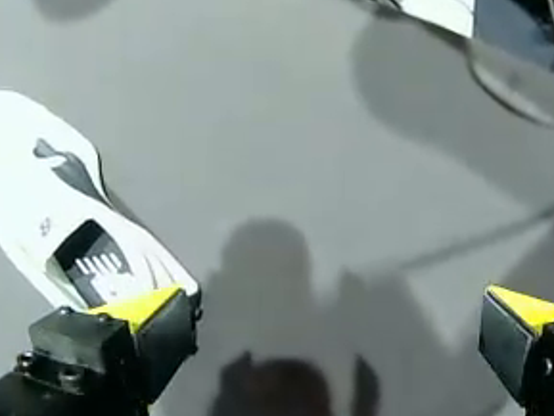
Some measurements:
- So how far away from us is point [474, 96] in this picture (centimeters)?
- 39.0 cm.
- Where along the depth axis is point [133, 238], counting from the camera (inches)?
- 10.7 in.
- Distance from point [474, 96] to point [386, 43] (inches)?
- 4.5 in.
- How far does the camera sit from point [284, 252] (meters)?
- 0.346 m.
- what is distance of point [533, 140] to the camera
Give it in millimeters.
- 381 mm.
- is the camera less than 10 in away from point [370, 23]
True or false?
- False.
